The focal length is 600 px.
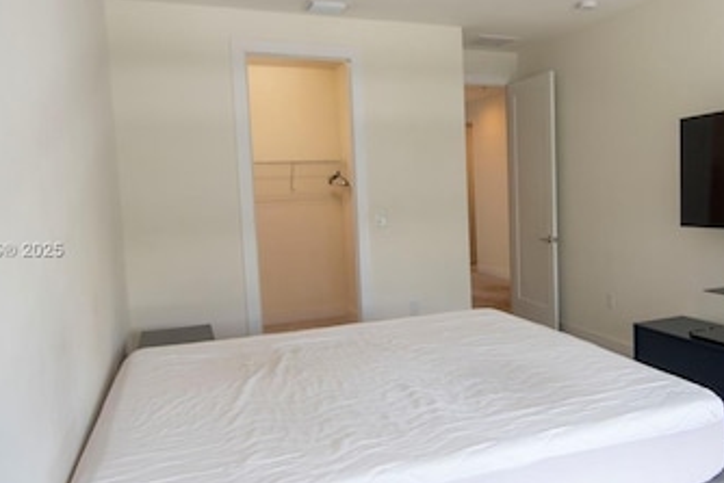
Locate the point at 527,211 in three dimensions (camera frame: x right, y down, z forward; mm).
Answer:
(1577, -285, 5469)

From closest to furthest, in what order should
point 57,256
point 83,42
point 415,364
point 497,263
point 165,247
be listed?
point 57,256
point 415,364
point 83,42
point 165,247
point 497,263

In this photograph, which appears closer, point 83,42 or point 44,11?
point 44,11

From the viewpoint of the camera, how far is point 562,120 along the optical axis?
5030mm

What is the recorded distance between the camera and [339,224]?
6.47 m

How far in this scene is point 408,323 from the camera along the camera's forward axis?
3299mm

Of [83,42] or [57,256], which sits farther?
[83,42]

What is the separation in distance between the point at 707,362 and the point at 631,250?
4.53 ft

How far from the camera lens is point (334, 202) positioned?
6.41 m

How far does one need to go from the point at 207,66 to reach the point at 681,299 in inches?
143

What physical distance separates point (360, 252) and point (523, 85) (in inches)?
86.1

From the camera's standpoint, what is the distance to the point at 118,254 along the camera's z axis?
390 centimetres

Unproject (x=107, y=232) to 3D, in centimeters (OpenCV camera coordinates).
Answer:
(-125, -4, 340)

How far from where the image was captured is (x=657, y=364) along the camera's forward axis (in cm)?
343

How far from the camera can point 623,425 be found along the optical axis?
1.69m

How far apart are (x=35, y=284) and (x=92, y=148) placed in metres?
1.50

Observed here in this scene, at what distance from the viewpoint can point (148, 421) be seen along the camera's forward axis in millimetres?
2120

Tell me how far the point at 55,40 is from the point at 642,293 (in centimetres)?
380

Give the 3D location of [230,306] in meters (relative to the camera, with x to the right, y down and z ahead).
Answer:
(-0.88, 0.47, 4.56)

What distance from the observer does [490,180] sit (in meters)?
8.16

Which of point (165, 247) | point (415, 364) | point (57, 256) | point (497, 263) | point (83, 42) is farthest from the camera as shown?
point (497, 263)

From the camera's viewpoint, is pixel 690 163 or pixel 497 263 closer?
pixel 690 163

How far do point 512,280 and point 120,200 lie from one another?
3493 mm
